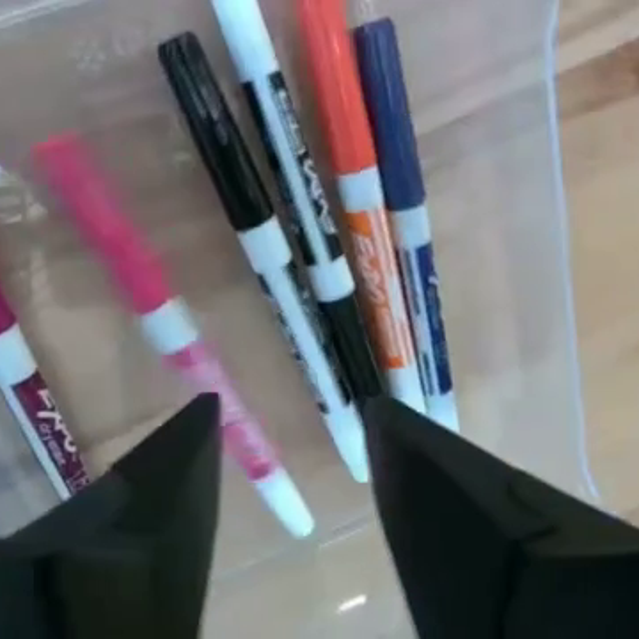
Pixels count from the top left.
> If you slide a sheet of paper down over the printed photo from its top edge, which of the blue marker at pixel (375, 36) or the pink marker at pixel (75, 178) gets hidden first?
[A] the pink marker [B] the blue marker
[B] the blue marker
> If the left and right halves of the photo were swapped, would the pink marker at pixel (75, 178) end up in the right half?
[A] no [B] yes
[B] yes
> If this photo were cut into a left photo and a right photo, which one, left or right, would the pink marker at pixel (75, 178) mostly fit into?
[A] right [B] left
[B] left
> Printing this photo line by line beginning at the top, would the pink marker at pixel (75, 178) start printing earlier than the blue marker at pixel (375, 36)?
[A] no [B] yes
[A] no
